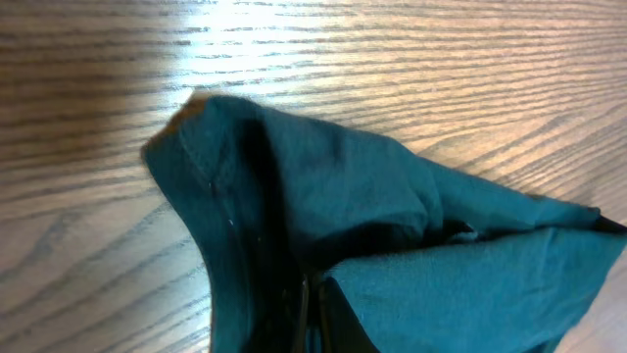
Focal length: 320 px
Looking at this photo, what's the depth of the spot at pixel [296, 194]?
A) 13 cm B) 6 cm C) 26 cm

A

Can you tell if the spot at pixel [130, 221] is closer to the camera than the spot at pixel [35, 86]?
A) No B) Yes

A

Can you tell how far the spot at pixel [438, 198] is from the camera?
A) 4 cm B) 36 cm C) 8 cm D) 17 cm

D

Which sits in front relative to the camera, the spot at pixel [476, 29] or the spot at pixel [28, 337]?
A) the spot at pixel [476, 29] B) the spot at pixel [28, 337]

B

